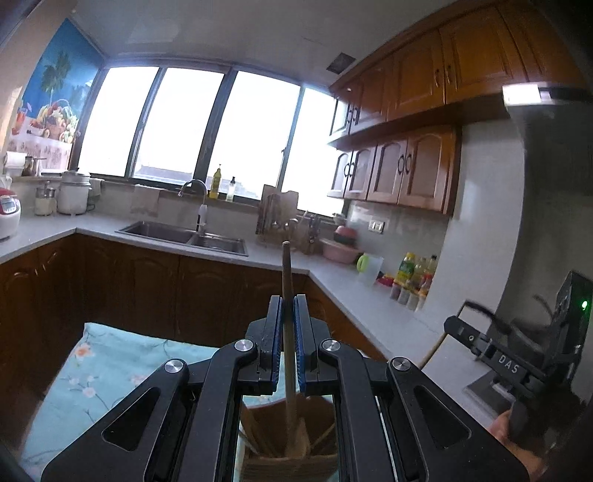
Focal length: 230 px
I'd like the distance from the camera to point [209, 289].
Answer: Roughly 1.19 metres
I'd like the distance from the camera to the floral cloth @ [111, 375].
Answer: Roughly 0.30 metres
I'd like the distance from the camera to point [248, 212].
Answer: Roughly 1.71 metres
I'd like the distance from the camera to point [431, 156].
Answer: Roughly 0.83 metres
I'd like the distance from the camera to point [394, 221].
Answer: Roughly 1.43 metres
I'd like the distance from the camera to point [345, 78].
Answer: Roughly 1.44 metres
